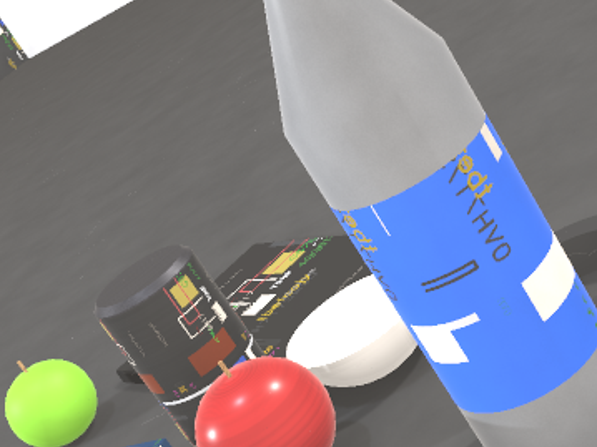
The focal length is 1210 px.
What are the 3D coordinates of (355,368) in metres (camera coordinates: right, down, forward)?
(0.031, 0.080, 0.670)

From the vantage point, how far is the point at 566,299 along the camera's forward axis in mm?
507

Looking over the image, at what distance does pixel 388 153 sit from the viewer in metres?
0.47

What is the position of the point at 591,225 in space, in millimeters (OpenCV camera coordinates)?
(160, 1, 658)

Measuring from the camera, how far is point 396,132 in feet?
1.54

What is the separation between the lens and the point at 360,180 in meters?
0.48

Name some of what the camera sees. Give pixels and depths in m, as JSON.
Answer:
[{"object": "can", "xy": [175, 329], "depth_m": 0.668}, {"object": "bottle", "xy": [424, 186], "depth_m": 0.476}, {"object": "bowl", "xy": [350, 331], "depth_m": 0.745}]

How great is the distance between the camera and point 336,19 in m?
0.47

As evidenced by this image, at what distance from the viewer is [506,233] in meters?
0.49

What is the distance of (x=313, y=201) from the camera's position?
105.5cm

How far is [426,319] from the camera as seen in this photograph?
506 mm
